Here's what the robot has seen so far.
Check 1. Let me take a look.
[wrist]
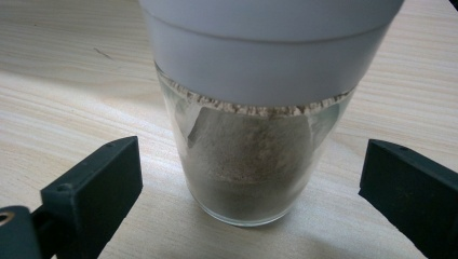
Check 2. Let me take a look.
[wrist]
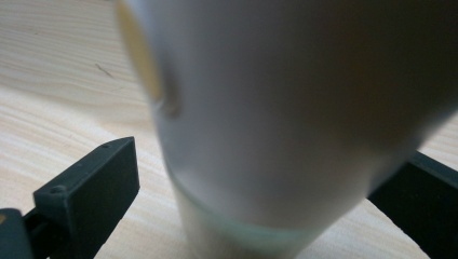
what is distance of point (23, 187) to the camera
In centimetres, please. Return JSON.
{"result_cm": 15.8}
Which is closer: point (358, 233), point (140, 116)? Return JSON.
{"result": "point (358, 233)"}
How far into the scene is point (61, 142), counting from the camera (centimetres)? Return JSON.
{"result_cm": 18.3}
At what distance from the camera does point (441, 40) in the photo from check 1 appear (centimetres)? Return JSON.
{"result_cm": 26.1}
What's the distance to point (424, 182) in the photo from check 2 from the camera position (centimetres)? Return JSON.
{"result_cm": 6.9}
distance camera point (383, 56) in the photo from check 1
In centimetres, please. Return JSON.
{"result_cm": 24.3}
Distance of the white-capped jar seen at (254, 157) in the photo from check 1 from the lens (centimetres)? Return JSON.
{"result_cm": 7.8}
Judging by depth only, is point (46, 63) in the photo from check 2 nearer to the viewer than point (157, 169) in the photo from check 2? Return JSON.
{"result": false}
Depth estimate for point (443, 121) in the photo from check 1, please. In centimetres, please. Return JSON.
{"result_cm": 18.5}
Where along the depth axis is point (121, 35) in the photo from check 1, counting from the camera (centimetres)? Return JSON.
{"result_cm": 26.9}
